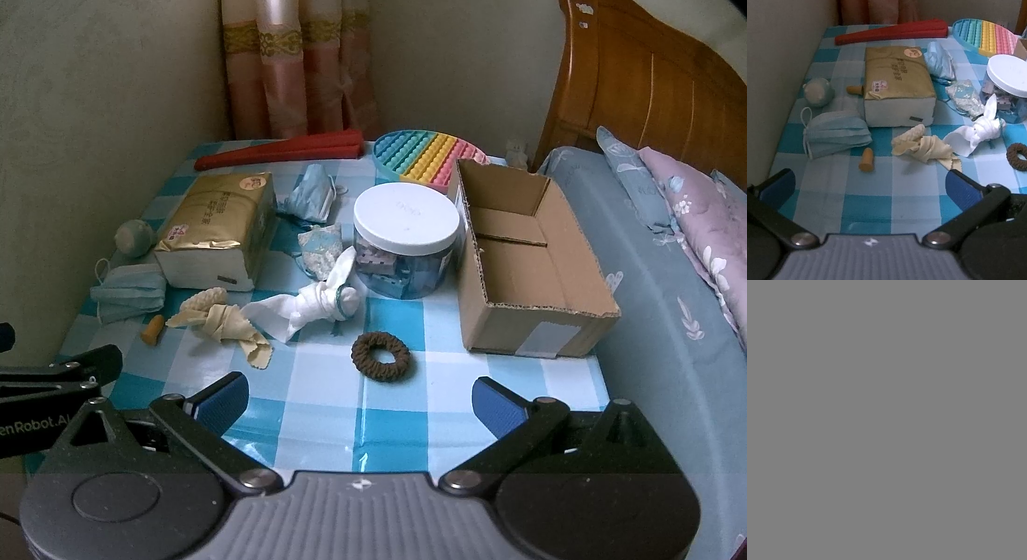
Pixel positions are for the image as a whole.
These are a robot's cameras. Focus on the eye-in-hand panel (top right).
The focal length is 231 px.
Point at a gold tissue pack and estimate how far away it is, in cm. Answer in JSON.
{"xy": [896, 85], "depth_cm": 29.8}
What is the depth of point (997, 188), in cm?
8.9
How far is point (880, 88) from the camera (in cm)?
29.5
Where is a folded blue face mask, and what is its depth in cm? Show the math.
Position in the image: (836, 133)
Endpoints: (803, 134), (862, 119)
Span in pixels = √((862 − 803)² + (134 − 119)²) = 61 px
True span ≈ 8.0 cm
Distance = focal length × true span / span in pixels = 231 × 8.0 / 61 = 30.3 cm
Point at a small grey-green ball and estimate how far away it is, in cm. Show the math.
Position in the image: (817, 93)
Endpoints: (810, 79), (826, 105)
Span in pixels = √((826 − 810)² + (105 − 79)²) = 31 px
True span ≈ 4.5 cm
Distance = focal length × true span / span in pixels = 231 × 4.5 / 31 = 33.5 cm
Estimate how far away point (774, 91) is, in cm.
30.5
